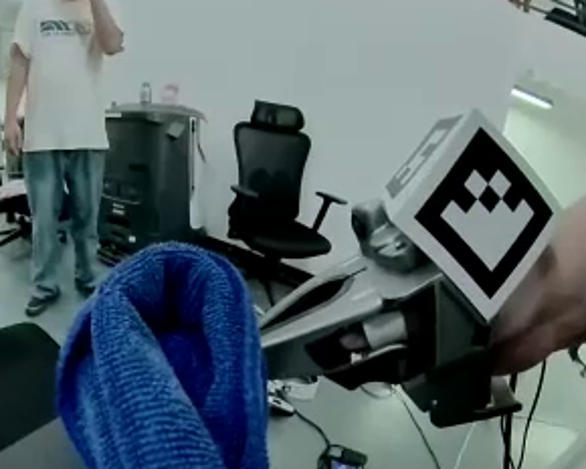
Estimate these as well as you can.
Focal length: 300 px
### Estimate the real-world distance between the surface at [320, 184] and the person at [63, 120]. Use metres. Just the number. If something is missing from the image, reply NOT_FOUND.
1.55

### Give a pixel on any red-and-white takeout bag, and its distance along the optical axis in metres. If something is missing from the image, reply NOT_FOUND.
NOT_FOUND

